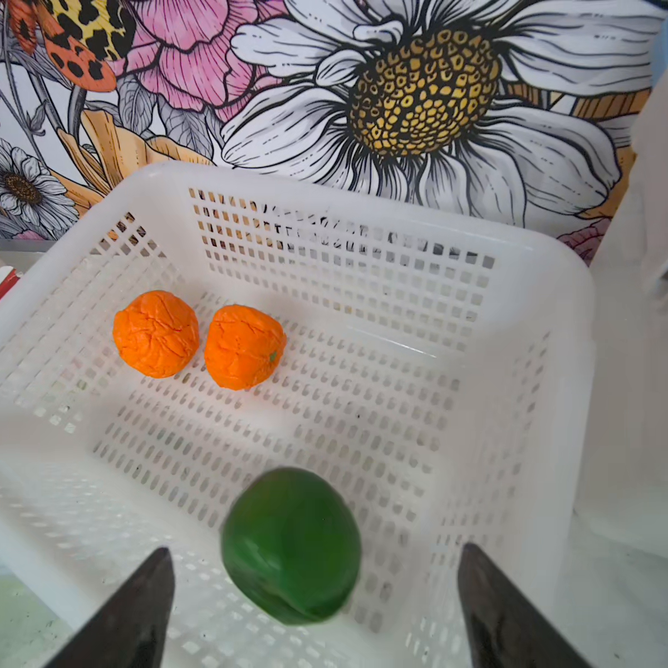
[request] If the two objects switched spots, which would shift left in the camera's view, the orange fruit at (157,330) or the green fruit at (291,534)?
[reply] The green fruit
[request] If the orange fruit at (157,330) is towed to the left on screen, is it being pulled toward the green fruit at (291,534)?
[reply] No
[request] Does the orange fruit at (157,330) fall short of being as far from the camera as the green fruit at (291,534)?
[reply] No
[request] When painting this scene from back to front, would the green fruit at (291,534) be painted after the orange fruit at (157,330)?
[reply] Yes
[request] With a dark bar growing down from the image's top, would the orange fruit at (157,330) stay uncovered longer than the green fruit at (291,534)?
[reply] No
